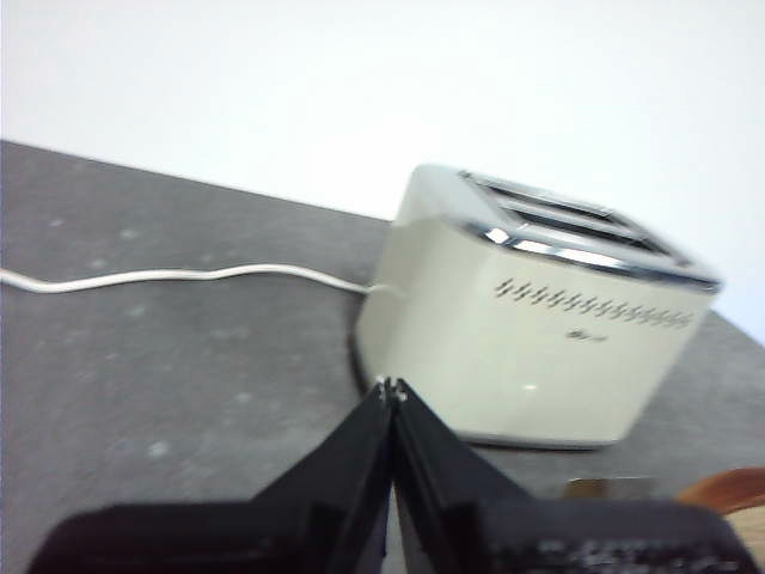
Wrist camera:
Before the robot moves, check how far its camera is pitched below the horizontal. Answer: 26°
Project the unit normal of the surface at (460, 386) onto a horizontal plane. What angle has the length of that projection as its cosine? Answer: 0°
